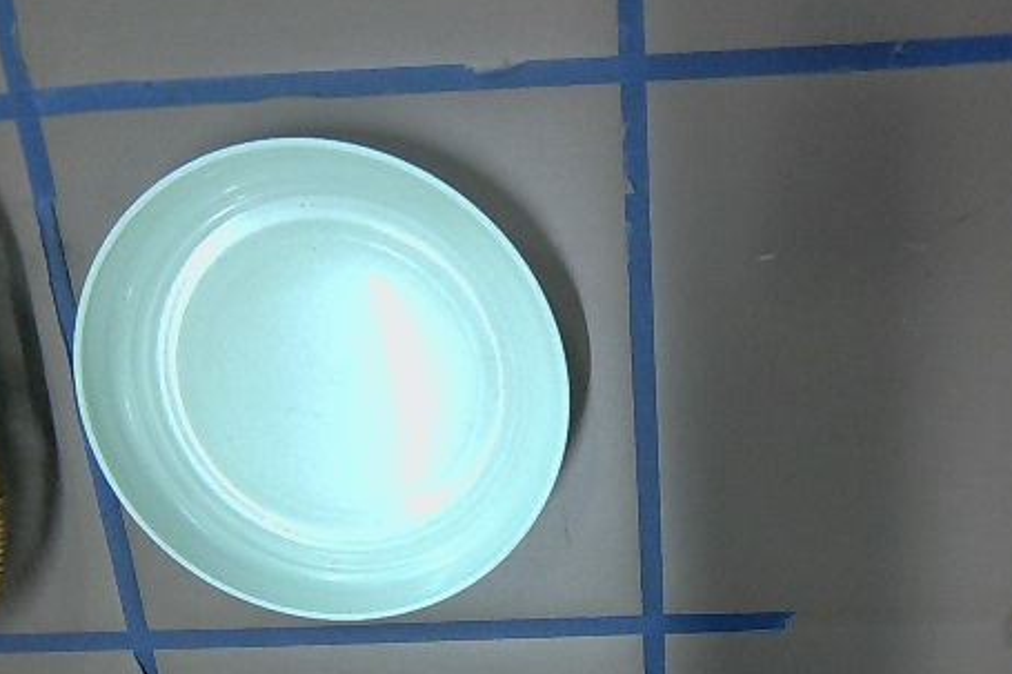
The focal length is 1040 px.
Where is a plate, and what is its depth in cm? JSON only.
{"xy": [323, 379], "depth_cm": 43.3}
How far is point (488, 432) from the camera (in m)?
0.436
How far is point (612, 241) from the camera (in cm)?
41.7
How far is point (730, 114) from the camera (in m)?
0.399
